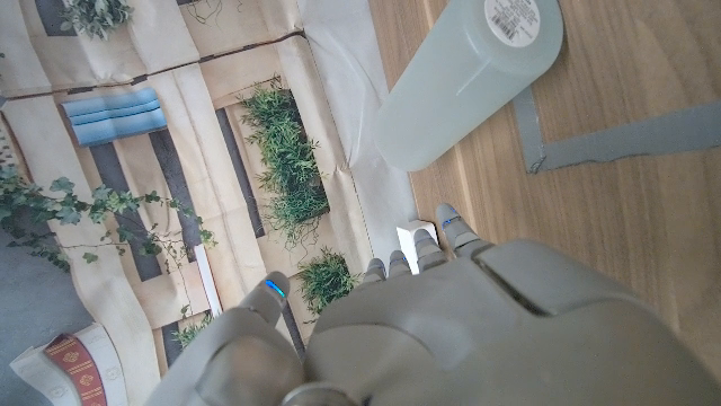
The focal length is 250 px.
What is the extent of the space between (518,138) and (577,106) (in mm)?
50

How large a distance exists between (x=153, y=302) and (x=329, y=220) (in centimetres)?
30.7

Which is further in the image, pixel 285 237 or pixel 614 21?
pixel 285 237

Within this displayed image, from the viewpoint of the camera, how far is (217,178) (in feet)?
1.369

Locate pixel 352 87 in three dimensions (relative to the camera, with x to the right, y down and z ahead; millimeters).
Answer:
(-17, -211, 447)

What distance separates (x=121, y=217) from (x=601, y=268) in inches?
22.99

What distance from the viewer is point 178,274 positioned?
41.0cm

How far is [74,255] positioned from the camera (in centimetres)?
37.0

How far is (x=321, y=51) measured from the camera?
1.447 ft

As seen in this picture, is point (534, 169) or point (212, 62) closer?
point (534, 169)

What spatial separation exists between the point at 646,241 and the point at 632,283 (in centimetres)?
2.9

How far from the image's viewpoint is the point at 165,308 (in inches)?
16.05

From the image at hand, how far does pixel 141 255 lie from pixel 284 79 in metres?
0.352

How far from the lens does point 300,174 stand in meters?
0.429

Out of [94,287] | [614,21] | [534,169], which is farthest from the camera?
[94,287]

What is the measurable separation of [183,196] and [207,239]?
0.254 ft

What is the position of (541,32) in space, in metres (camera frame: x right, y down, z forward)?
(0.108, -0.101, 0.150)

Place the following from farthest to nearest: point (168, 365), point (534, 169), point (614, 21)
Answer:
point (168, 365) > point (534, 169) > point (614, 21)

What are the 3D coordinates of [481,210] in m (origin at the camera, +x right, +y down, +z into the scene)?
(0.137, -0.006, 0.284)

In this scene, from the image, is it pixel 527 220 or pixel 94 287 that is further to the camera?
pixel 94 287

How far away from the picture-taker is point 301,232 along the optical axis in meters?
0.432

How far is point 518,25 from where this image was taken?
0.146 meters

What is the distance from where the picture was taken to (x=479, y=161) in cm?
26.7
